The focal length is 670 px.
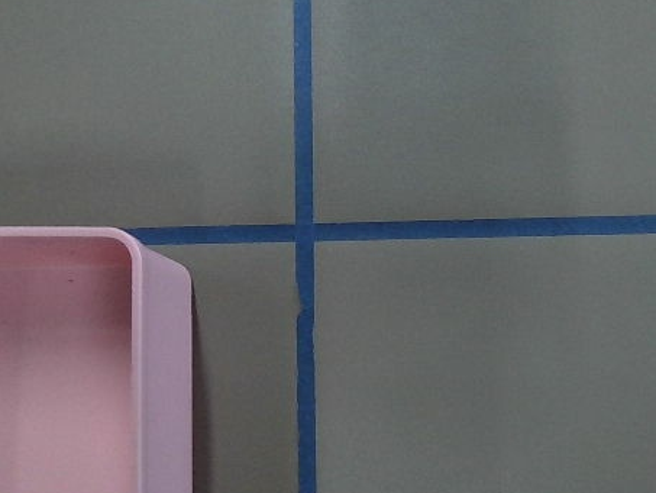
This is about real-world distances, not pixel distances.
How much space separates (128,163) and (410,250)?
0.17 meters

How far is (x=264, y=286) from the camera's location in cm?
37.7

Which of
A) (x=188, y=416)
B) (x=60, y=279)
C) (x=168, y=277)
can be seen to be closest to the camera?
(x=168, y=277)

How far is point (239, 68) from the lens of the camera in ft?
1.27

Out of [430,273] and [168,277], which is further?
[430,273]

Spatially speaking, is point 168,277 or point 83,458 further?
point 83,458

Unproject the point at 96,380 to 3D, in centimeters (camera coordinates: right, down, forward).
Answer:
(-12.9, 7.5, 37.7)

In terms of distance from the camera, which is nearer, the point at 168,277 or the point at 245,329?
the point at 168,277

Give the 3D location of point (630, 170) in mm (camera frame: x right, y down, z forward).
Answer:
(168, -42, 367)

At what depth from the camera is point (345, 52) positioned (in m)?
0.38

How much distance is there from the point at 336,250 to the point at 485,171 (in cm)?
9.4

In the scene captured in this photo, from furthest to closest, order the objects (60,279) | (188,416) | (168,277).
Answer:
(60,279) > (188,416) > (168,277)

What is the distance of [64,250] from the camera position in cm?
32.4

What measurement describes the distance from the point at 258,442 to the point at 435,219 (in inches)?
6.23

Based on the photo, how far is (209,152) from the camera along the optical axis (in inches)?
15.14

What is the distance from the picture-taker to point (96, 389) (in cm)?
37.7

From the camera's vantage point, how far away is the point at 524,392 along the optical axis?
1.191ft

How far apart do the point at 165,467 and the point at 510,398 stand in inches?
7.24

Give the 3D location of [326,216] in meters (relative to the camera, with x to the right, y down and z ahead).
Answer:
(-0.001, -0.017, 0.377)

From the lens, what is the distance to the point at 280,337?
0.38 meters

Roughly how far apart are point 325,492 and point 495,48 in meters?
0.27

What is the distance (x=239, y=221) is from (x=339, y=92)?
9.2cm

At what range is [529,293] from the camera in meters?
0.37
